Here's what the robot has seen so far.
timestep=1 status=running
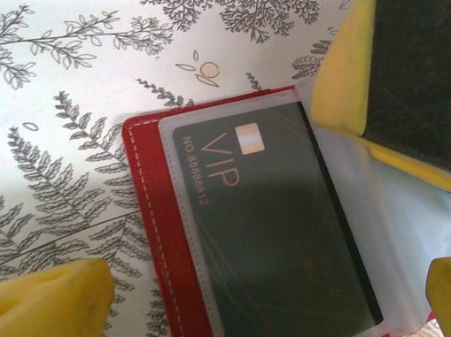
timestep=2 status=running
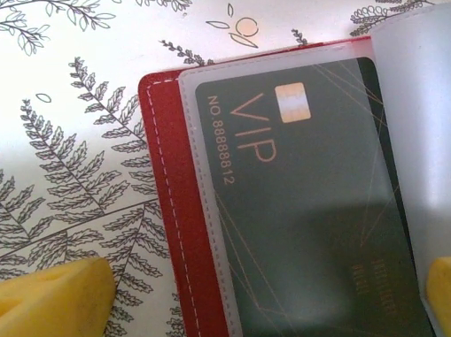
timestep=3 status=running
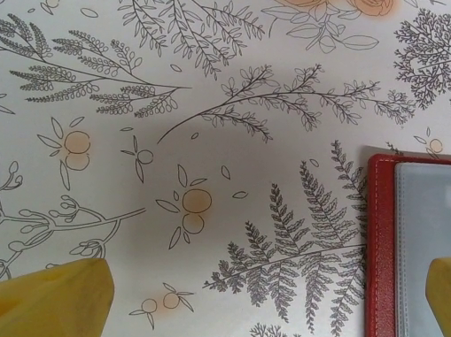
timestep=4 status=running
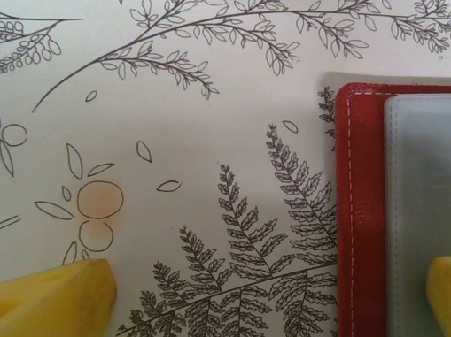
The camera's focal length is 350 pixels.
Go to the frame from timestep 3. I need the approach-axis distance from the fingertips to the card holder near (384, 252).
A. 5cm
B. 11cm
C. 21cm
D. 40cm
A. 5cm

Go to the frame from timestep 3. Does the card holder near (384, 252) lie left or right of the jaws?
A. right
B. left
A. right

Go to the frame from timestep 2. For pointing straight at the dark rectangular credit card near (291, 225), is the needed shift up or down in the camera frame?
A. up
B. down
A. up

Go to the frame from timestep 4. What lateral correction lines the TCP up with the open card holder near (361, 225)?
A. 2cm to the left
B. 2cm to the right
B. 2cm to the right

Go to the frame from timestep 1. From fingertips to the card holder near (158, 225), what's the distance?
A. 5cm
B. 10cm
A. 5cm

